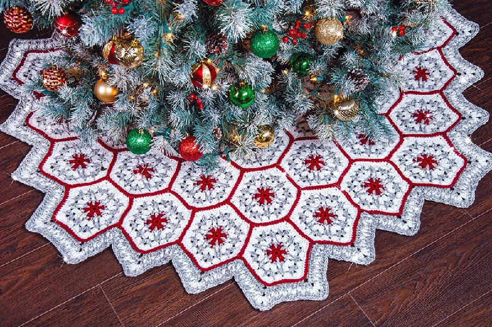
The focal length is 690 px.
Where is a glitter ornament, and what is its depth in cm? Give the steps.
Position in the image: (264, 43)
Opposite edges: (261, 29), (268, 57)
Size in pixels = √((268 − 261)² + (57 − 29)²) = 29 px
Real size ≈ 6.2 cm
Distance from the camera = focal length × real size ÷ size in pixels = 690 × 6.2 ÷ 29 = 147.5 cm
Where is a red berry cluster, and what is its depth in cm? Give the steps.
Position in the image: (296, 32)
Opposite edges: (283, 42), (310, 23)
Size in pixels = √((310 − 283)² + (42 − 23)²) = 33 px
Real size ≈ 7.4 cm
Distance from the camera = focal length × real size ÷ size in pixels = 690 × 7.4 ÷ 33 = 154.7 cm
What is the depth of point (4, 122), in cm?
181.9
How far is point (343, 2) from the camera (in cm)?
154.5
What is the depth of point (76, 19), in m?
1.498
